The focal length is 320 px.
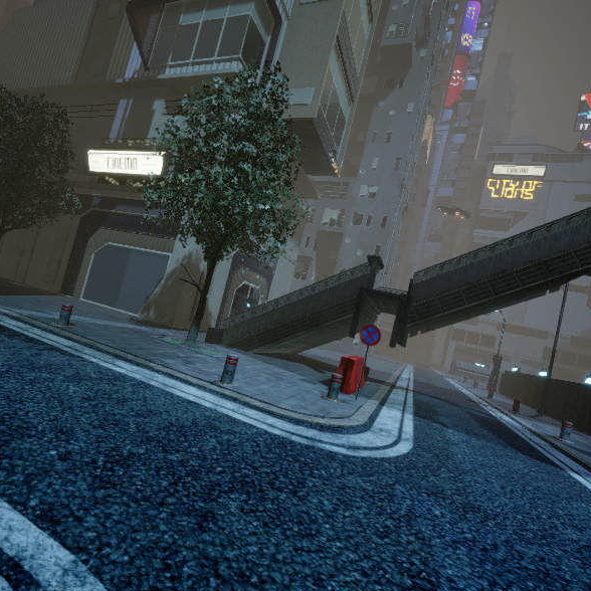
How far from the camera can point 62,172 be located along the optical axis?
14622 millimetres

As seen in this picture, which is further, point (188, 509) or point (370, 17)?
point (370, 17)

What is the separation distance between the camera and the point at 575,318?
6221cm

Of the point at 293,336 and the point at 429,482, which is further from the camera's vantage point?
the point at 293,336

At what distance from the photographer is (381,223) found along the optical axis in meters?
32.7

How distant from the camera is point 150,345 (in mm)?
8247

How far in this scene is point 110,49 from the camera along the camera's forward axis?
18.8 m

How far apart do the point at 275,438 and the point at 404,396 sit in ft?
26.4

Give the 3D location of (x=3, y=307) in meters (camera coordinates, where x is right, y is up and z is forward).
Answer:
(-7.92, -0.33, 8.51)

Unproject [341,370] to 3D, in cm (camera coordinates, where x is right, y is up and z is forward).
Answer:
(119, -198, 841)

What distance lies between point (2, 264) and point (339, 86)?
76.7 ft

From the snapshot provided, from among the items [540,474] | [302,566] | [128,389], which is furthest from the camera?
[540,474]

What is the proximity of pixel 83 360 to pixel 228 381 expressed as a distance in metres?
2.51

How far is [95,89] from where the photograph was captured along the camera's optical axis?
61.1 ft

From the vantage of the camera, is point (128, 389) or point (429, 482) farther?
point (128, 389)

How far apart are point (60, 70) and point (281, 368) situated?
945 inches

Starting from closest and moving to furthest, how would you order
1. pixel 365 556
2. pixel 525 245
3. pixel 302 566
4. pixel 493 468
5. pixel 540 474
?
pixel 302 566, pixel 365 556, pixel 493 468, pixel 540 474, pixel 525 245

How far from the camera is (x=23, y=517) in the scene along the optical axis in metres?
1.79

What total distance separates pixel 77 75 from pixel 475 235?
72853 millimetres

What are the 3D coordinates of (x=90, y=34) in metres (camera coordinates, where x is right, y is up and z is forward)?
(-12.44, 15.79, 19.73)

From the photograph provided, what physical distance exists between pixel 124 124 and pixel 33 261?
9420 millimetres

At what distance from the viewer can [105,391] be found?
164 inches

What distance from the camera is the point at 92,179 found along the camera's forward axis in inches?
697
